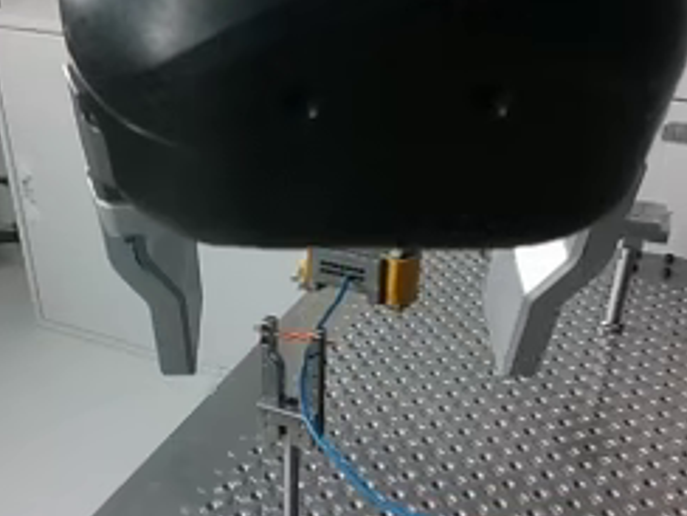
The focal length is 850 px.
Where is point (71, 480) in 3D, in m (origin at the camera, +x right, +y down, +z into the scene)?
(-0.504, 0.413, 1.543)

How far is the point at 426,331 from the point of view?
71.3 cm

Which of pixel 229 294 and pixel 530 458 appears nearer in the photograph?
pixel 530 458

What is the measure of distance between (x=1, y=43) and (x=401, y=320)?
4.242 ft

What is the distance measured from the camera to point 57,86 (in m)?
1.676

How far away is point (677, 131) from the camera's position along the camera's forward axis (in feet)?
4.100

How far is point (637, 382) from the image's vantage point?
2.161 ft

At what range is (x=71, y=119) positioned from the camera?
1696 millimetres

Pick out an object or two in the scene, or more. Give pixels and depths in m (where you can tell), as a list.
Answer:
- post [291, 508]: 0.444 m
- clip [291, 353]
- counter [665, 438]: 0.599 m

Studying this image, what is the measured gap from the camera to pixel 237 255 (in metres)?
1.676

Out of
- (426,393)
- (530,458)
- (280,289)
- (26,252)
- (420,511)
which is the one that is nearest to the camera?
(420,511)

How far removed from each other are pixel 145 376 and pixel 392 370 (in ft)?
4.216

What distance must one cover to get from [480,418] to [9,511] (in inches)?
45.42

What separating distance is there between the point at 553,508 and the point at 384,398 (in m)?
0.146

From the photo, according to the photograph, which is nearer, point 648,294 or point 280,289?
point 648,294

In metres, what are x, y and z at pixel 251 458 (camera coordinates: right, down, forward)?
(-0.061, 0.133, 0.562)

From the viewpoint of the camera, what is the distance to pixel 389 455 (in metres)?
0.571

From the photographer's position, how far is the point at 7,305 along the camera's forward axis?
2.091 m
